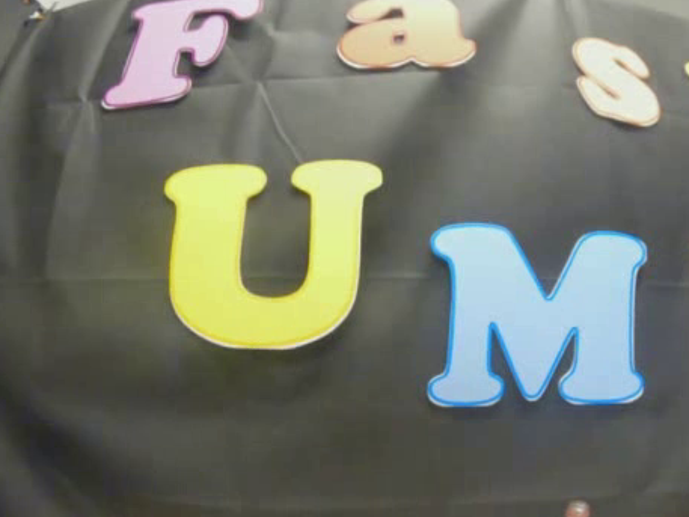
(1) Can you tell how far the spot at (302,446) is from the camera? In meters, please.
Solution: 0.674 m
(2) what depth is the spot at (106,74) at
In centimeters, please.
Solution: 83.5 cm
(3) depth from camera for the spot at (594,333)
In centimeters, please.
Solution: 67.3 cm
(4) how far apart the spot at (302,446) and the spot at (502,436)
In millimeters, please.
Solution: 310 mm
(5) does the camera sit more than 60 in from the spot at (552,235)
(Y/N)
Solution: N
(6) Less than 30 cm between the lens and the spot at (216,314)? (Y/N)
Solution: N
